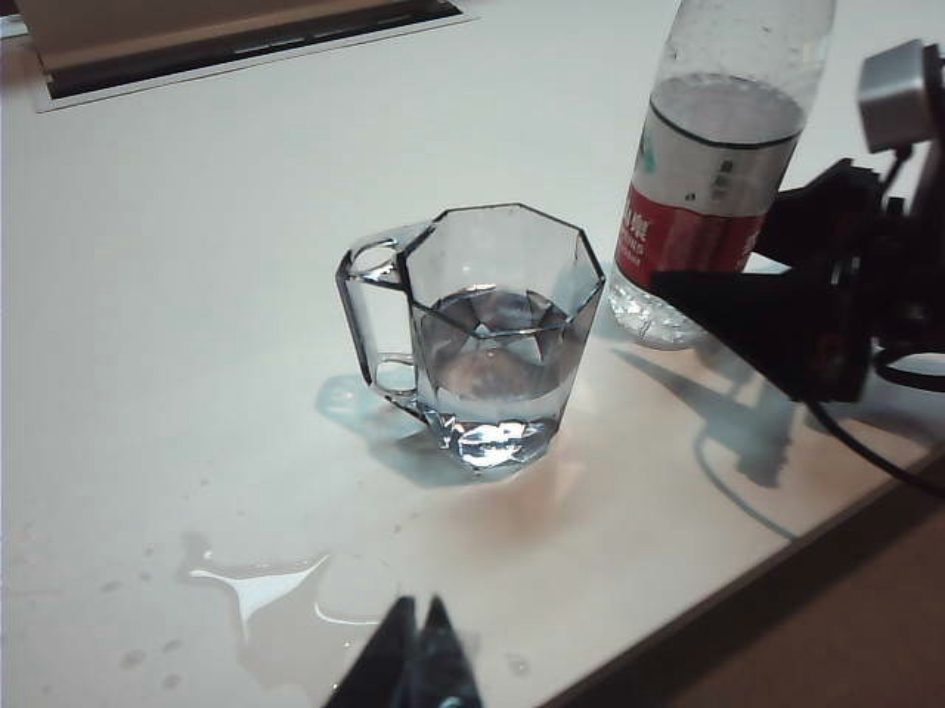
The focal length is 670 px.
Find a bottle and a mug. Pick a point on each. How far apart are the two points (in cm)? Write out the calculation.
Bottle: pixel (740, 70), depth ≈ 27.8 cm
Mug: pixel (499, 280), depth ≈ 30.5 cm
Difference across the image ≈ 13.0 cm
Depth difference = 30.5 - 27.8 = 2.7 cm
Straight-line distance = √(difference across the image² + depth difference²) = √(13.0² + 2.7²) = 13.3 cm
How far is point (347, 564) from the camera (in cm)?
28.5
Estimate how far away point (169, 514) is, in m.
0.298
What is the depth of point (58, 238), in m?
0.419
